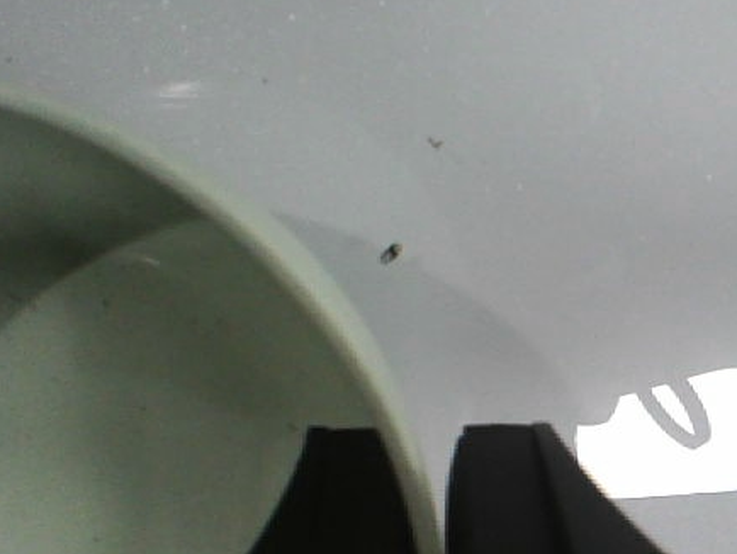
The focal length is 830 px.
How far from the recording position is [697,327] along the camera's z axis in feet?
0.506

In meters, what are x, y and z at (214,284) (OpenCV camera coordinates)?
(-0.027, 0.001, 0.152)

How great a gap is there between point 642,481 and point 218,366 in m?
0.084

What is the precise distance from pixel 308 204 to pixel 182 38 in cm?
3.9

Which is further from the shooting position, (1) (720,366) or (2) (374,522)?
(1) (720,366)

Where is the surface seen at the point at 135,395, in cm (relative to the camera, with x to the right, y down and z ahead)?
(-4.3, 2.2, 15.7)

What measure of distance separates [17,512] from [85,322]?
36mm

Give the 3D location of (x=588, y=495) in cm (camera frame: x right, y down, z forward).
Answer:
(2.4, 2.4, 9.2)

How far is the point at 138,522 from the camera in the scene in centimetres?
15.7

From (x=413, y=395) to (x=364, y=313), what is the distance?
19 millimetres

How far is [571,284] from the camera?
15.6 centimetres

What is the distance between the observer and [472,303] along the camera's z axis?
0.524 feet

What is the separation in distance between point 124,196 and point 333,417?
2.09 inches

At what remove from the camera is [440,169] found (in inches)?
6.13

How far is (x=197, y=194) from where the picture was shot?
148 mm

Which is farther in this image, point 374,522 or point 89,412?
point 89,412

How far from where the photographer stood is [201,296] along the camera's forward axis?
0.501ft

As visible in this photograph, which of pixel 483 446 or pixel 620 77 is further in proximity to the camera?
pixel 620 77

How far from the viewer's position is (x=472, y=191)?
156 millimetres

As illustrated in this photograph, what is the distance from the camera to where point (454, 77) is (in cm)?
15.2
